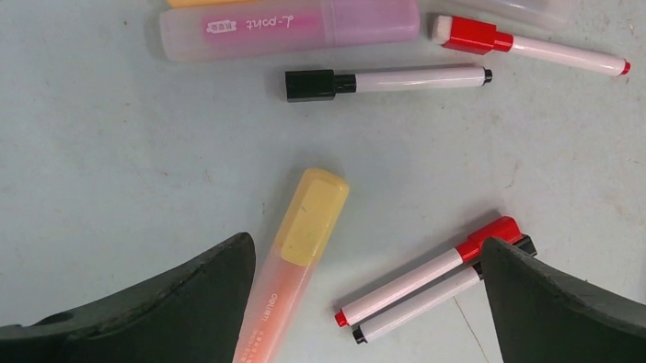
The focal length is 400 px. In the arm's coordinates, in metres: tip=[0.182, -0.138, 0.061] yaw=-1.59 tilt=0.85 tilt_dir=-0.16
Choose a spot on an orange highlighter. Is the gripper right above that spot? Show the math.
Orange highlighter: pixel (312, 214)
Spot straight below the gripper: (350, 230)
Offset right in the image ≈ -0.019 m
Offset up in the image ≈ 0.010 m
Image right, in the arm's axes = (cos(yaw), sin(yaw)) = (cos(-1.59), sin(-1.59)) = (-0.019, -1.000)
Image up, in the arm's axes = (-sin(yaw), cos(yaw)) = (1.000, -0.019)
Move = offset right × image right + offset up × image up = -0.019 × (-0.019, -1.000) + 0.010 × (1.000, -0.019) = (0.010, 0.019) m
New position = tip + move = (0.182, -0.138) + (0.010, 0.019) = (0.192, -0.119) m
Distance to move = √(0.010² + 0.019²) = 0.021 m
Lined up (within 0.02 m)? 0.021 ≥ 0.02, so no
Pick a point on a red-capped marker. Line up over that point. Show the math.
Red-capped marker: pixel (398, 288)
Spot straight below the gripper: (350, 230)
Offset right in the image ≈ 0.024 m
Offset up in the image ≈ -0.030 m
Image right, in the arm's axes = (cos(yaw), sin(yaw)) = (cos(-1.59), sin(-1.59)) = (-0.019, -1.000)
Image up, in the arm's axes = (-sin(yaw), cos(yaw)) = (1.000, -0.019)
Move = offset right × image right + offset up × image up = 0.024 × (-0.019, -1.000) + (-0.030) × (1.000, -0.019) = (-0.030, -0.023) m
New position = tip + move = (0.182, -0.138) + (-0.030, -0.023) = (0.152, -0.161) m
Distance to move = √((-0.030)² + (-0.023)²) = 0.038 m
Lined up already (within 0.02 m)? 0.038 ≥ 0.02, so no
